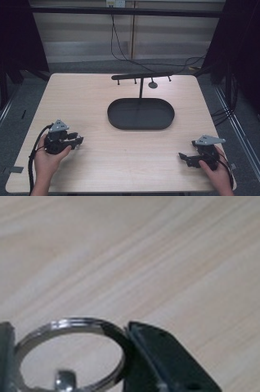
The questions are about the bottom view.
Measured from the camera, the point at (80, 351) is 17 cm away.
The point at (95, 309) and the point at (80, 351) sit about 2 cm from each other.
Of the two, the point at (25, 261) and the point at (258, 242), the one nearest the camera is the point at (25, 261).
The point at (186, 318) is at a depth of 20 cm.
